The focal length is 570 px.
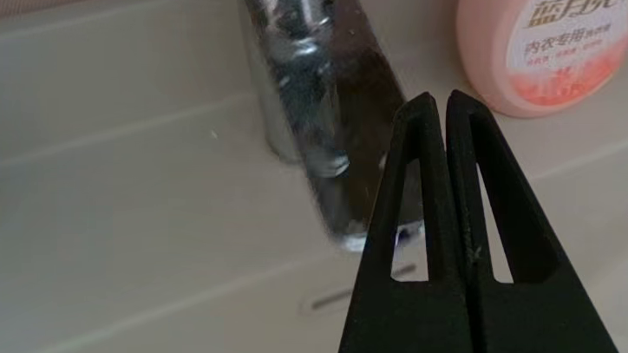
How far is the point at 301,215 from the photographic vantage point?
285mm

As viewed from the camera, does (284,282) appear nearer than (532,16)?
No

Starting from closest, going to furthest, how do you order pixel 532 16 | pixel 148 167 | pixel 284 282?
pixel 532 16 < pixel 284 282 < pixel 148 167

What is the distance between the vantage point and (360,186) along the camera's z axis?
160 millimetres

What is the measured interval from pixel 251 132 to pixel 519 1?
0.512ft

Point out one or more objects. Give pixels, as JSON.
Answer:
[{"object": "faucet", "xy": [285, 24]}]

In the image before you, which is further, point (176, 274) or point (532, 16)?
point (176, 274)

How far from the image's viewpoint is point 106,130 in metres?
0.310

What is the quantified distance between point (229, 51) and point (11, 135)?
0.112m

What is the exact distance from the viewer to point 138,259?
27.9cm

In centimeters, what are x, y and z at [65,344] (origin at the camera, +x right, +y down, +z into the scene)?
(-10.4, 7.1, 26.0)

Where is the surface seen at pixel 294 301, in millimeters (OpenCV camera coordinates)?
(-8, 60, 282)

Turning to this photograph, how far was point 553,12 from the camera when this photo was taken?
0.243 m

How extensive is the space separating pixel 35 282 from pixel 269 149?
123mm

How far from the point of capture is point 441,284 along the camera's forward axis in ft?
0.267

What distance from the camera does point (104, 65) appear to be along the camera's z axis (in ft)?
0.922

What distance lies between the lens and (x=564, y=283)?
3.10 inches
